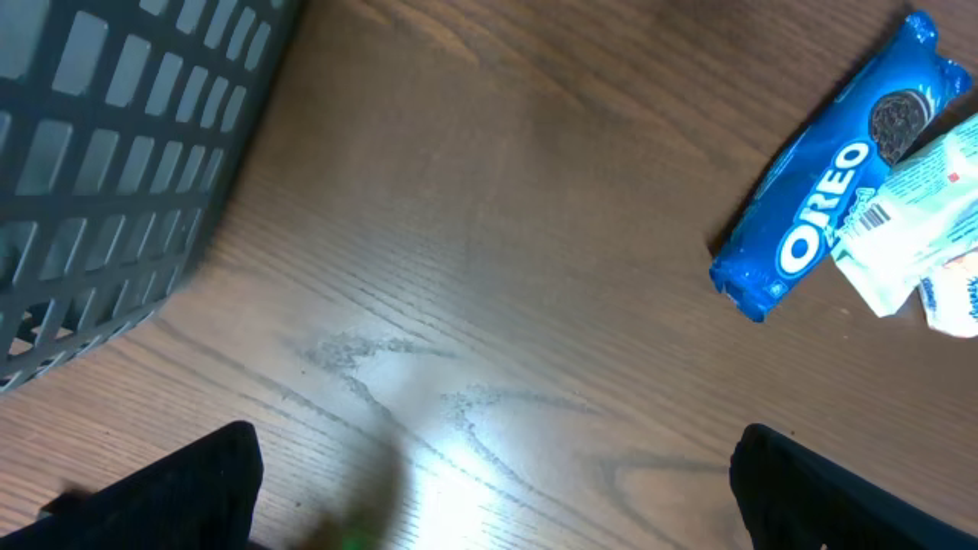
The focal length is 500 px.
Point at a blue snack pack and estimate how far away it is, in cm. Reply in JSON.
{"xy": [830, 170], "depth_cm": 29.0}
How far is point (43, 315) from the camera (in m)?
0.198
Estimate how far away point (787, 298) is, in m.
0.334
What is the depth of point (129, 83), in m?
0.180
